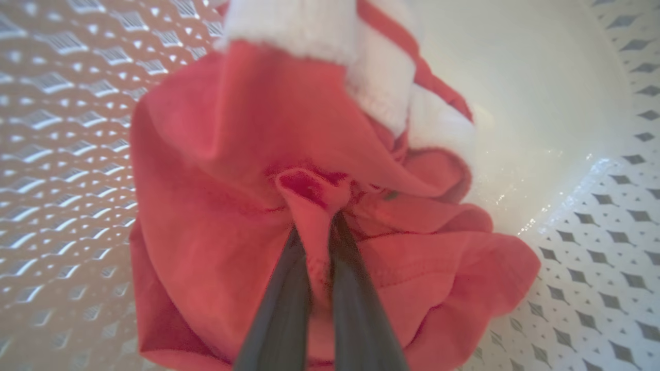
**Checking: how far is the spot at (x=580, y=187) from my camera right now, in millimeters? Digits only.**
128

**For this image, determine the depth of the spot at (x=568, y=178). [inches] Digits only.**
5.1

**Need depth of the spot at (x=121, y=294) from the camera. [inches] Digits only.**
5.5

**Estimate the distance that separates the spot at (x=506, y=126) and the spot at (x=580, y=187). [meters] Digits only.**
0.053

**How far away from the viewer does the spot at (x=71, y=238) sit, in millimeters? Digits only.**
108

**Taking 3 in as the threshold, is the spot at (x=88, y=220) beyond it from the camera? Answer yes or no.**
Yes.

